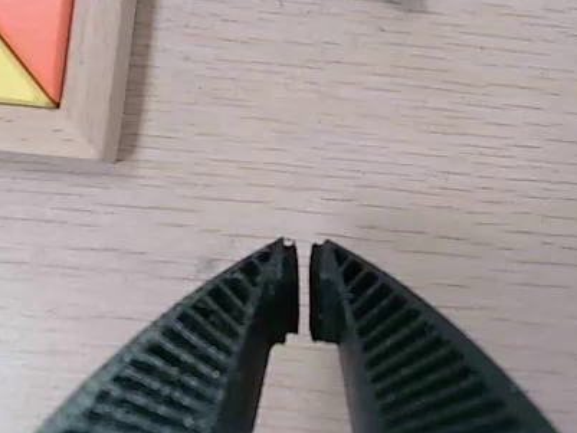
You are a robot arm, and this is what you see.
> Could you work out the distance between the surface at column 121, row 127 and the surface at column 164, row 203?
Roughly 1.9 centimeters
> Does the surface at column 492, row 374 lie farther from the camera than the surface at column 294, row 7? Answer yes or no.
No
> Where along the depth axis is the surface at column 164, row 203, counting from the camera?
Roughly 14.4 centimeters
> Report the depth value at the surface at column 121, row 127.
Roughly 14.4 centimeters
